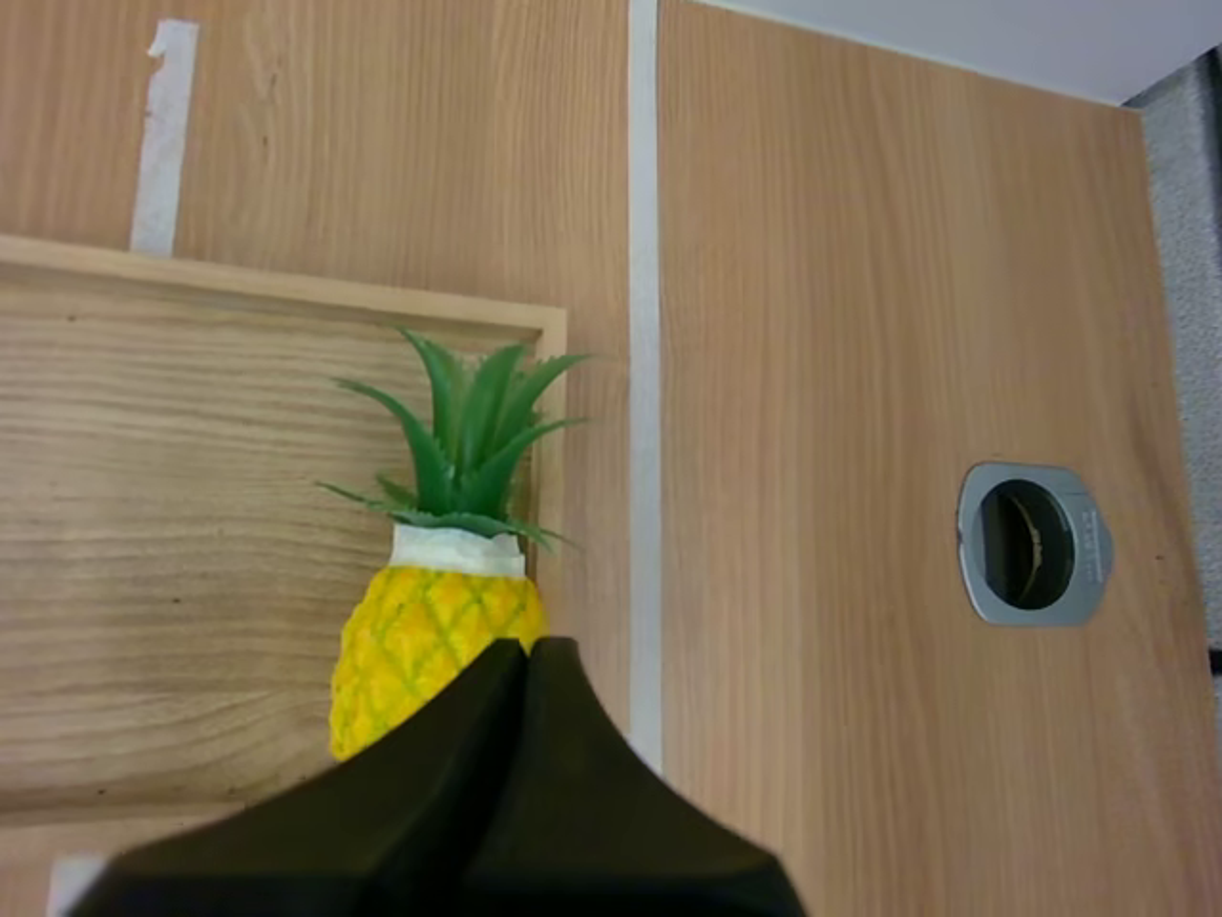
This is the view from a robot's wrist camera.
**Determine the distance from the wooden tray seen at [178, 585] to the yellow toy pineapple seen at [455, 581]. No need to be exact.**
roughly 9 cm

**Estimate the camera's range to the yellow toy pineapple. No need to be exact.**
I'd say 18 cm.

